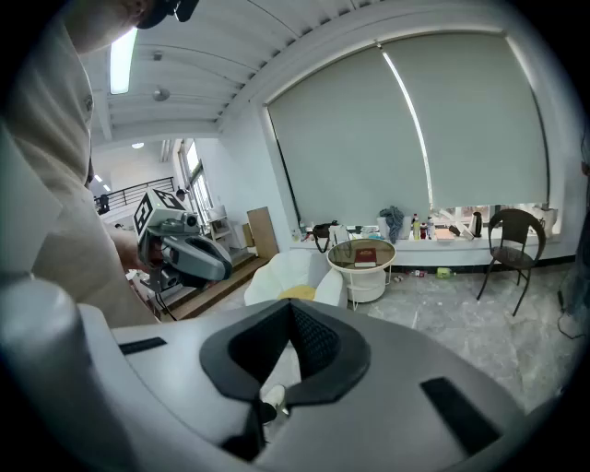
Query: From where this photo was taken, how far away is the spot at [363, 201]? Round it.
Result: 149 cm.
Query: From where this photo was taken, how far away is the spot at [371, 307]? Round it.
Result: 102 cm.
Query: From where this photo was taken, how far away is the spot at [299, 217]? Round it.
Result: 213 cm.
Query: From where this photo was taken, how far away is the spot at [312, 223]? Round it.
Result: 203 cm.
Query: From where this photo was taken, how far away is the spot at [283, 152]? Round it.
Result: 192 cm.
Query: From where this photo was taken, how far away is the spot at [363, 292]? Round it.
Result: 102 cm.
